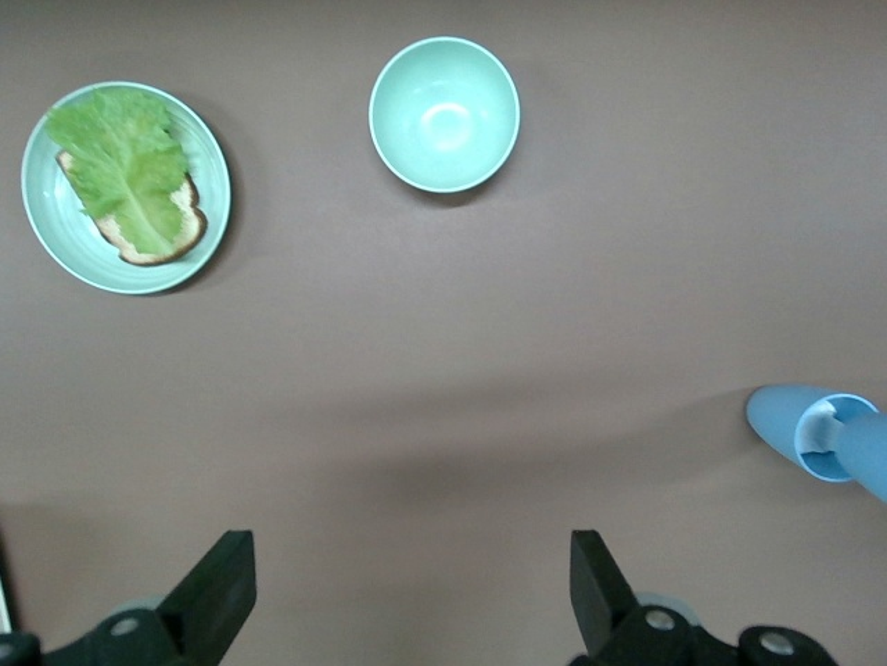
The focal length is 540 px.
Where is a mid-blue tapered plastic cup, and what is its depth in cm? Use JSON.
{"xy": [798, 419], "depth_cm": 46.9}
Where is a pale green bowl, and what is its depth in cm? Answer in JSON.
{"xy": [445, 107], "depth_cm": 52.4}
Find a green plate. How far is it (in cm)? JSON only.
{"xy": [65, 229], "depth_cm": 53.1}
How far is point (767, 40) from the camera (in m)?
0.524
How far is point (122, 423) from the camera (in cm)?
56.6
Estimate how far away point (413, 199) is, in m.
0.541
